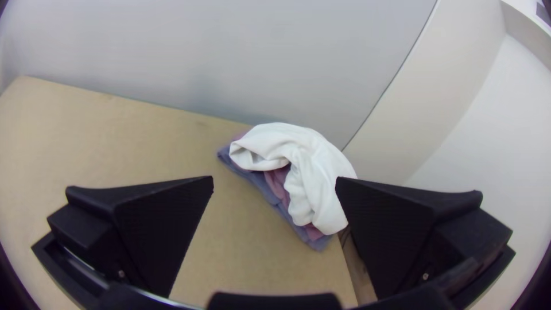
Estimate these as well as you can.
- From the camera, how far is pixel (298, 290) in centimetres? Answer in JSON.
- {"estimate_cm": 26.1}
- How far is pixel (166, 13) from pixel (274, 235) in centimetres? Answer in JSON.
- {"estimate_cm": 55.3}
- Pixel (206, 249) is less than 10 centimetres from camera, true? Answer in JSON.
- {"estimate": false}
- Of pixel (227, 54) and pixel (177, 144), which has the smaller depth? Answer in JSON.
- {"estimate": "pixel (177, 144)"}
- If I'm looking through this camera, how far away is pixel (189, 15) in centimetres? Answer in JSON.
- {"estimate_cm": 38.4}
- Checking: how far is pixel (166, 13) from my camera right now in centimetres? Answer in JSON.
- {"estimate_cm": 36.2}
- camera to pixel (274, 235) distance pls
Answer in centimetres. Answer in JSON.
- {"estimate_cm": 33.7}
